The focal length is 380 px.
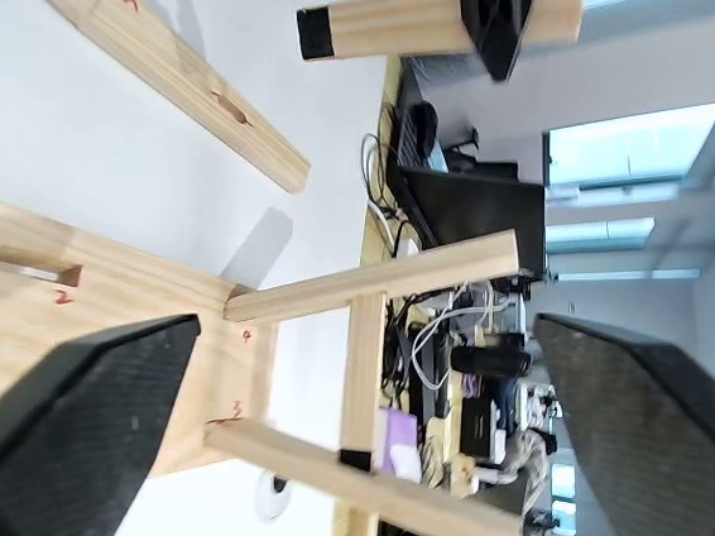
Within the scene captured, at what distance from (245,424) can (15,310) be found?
6.24 inches

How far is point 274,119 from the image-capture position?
15.79 inches

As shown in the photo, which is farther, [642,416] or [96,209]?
[96,209]

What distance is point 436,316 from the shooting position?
0.847m

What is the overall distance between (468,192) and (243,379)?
492 mm

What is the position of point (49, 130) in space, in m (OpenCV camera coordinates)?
(-0.169, -0.075, 0.221)

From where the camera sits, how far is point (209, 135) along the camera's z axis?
32.3 cm

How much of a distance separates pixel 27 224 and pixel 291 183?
23.3 cm

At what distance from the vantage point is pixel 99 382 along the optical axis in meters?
0.063

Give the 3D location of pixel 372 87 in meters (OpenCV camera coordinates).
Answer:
(0.023, -0.280, 0.627)

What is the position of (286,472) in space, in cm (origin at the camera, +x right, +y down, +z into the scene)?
(-4.8, 13.7, 24.8)

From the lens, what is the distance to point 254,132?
1.129ft

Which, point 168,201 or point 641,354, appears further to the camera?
point 168,201

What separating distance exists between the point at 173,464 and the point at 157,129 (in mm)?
227

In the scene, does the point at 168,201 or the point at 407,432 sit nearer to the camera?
the point at 168,201

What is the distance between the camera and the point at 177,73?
281mm

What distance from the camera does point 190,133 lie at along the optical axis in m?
0.307

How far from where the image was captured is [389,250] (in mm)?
696

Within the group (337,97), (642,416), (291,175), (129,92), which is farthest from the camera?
(337,97)

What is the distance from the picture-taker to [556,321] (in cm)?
8.7

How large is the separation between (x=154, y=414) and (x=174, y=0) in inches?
13.00

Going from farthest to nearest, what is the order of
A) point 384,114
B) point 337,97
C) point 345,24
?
point 384,114 → point 337,97 → point 345,24

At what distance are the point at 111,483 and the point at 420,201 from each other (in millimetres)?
725
